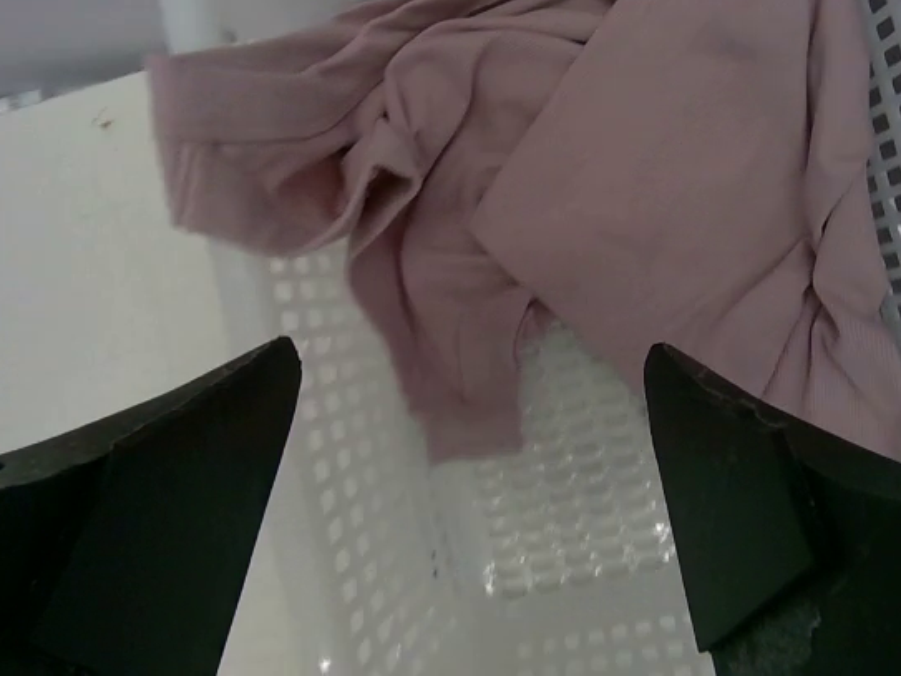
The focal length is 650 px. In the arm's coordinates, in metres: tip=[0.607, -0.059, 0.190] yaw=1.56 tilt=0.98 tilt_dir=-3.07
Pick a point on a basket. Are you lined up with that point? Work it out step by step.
Basket: at (526, 563)
Where the gripper would land if lowered straight down: (523, 352)
Error right in the image ≈ 0.001 m
Error up in the image ≈ -0.099 m
Image right, in the arm's axes = (cos(yaw), sin(yaw)) = (cos(1.56), sin(1.56)) = (0.011, 1.000)
Image up, in the arm's axes = (-sin(yaw), cos(yaw)) = (-1.000, 0.011)
Move = error right × image right + error up × image up = 0.001 × (0.011, 1.000) + (-0.099) × (-1.000, 0.011) = (0.099, 0.000) m
New position = tip + move = (0.607, -0.059) + (0.099, 0.000) = (0.706, -0.059) m
Distance to move = √(0.099² + 0.000²) = 0.099 m
Lined up (within 0.02 m)? 0.099 ≥ 0.02, so no
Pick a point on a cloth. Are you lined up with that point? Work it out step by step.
Cloth: at (674, 198)
Where the gripper would land if lowered straight down: (523, 352)
Error right in the image ≈ 0.066 m
Error up in the image ≈ 0.067 m
Image right, in the arm's axes = (cos(yaw), sin(yaw)) = (cos(1.56), sin(1.56)) = (0.011, 1.000)
Image up, in the arm's axes = (-sin(yaw), cos(yaw)) = (-1.000, 0.011)
Move = error right × image right + error up × image up = 0.066 × (0.011, 1.000) + 0.067 × (-1.000, 0.011) = (-0.066, 0.067) m
New position = tip + move = (0.607, -0.059) + (-0.066, 0.067) = (0.541, 0.008) m
Distance to move = √((-0.066)² + 0.067²) = 0.094 m
Lined up (within 0.02 m)? 0.094 ≥ 0.02, so no
